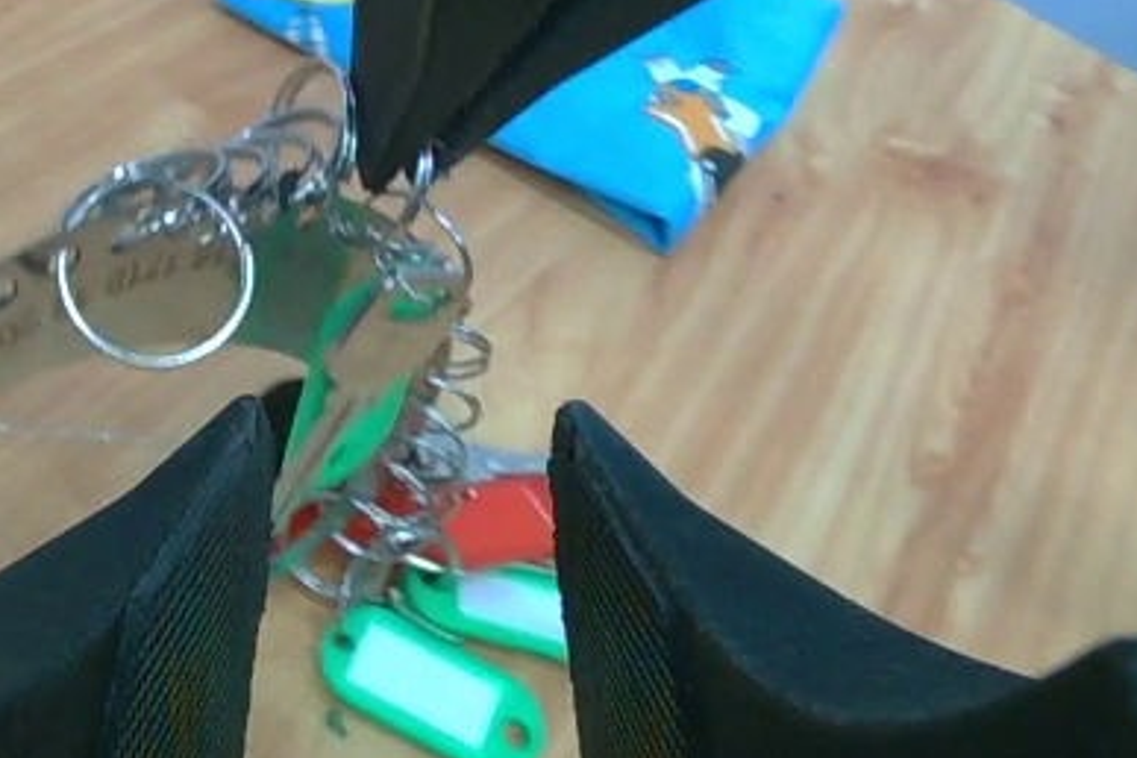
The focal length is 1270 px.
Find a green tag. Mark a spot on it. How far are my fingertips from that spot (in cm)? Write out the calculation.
Where the fingertips would meet: at (409, 426), depth ~ 14.9 cm
Green tag: at (442, 697), depth ~ 25.3 cm
Ahead = object depth - fingertip depth = 25.3 - 14.9 = 10.4 cm
Right of the fingertips ~ 0.6 cm
Down from the fingertips ~ 6.7 cm
Straight-line distance = sqrt(ahead**2 + right**2 + down**2) = sqrt(10.4**2 + 0.6**2 + 6.7**2) = 12.4 cm
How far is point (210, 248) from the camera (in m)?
0.157
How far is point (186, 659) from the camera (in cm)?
9.2
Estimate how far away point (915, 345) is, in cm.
37.5
